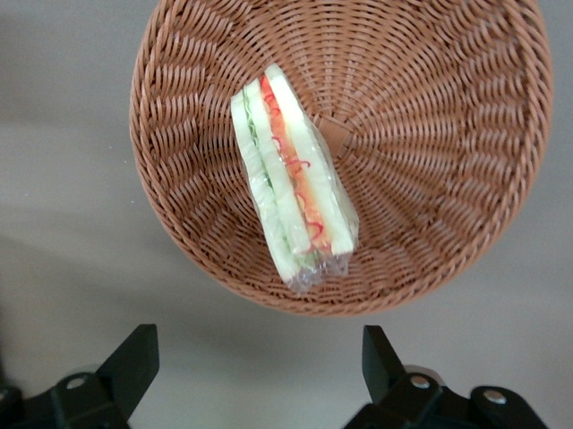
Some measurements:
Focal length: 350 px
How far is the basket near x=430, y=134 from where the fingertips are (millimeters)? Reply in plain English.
roughly 208 mm

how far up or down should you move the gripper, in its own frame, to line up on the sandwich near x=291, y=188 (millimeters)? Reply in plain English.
Move 62 mm up.

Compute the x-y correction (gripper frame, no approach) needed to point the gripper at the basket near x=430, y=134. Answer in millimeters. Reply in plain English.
Go 126 mm right and 100 mm up.

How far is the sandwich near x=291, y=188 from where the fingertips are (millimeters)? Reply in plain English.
roughly 90 mm

